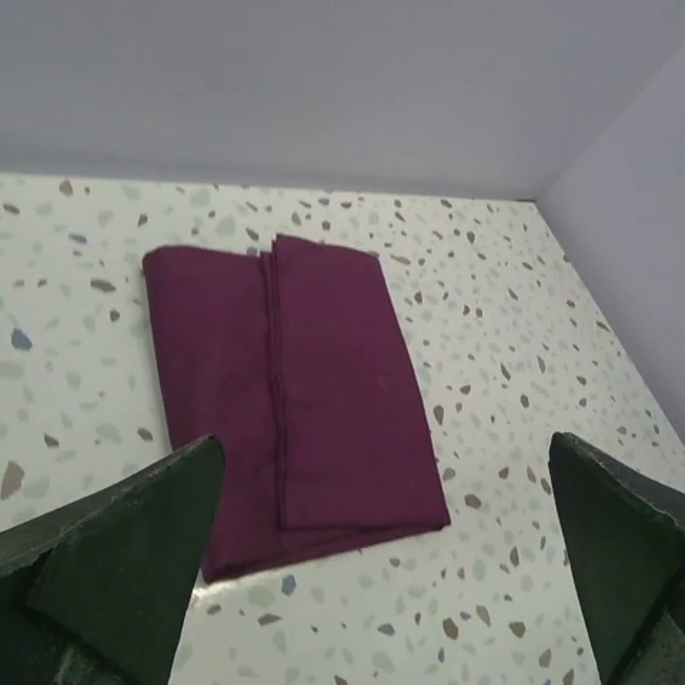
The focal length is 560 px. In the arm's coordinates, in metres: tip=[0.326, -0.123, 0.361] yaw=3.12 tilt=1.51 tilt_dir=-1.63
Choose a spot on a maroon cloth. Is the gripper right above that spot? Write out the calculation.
Maroon cloth: pixel (283, 356)
Spot straight below the gripper: (171, 645)
Offset right in the image ≈ 0.036 m
Offset up in the image ≈ 0.244 m
Image right, in the arm's axes = (cos(yaw), sin(yaw)) = (cos(3.12), sin(3.12)) = (-1.000, 0.022)
Image up, in the arm's axes = (-sin(yaw), cos(yaw)) = (-0.022, -1.000)
Move = offset right × image right + offset up × image up = 0.036 × (-1.000, 0.022) + 0.244 × (-0.022, -1.000) = (-0.041, -0.243) m
Goal = tip + move = (0.326, -0.123) + (-0.041, -0.243) = (0.285, -0.366) m
Distance to move = √((-0.041)² + (-0.243)²) = 0.246 m
Lined up (within 0.02 m)? 0.246 ≥ 0.02, so no
